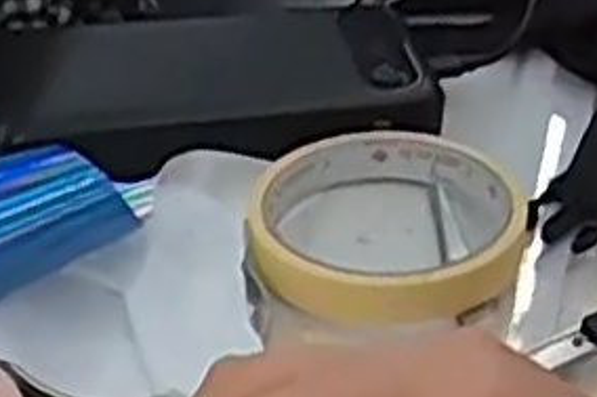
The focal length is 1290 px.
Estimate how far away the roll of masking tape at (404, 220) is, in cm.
41.3
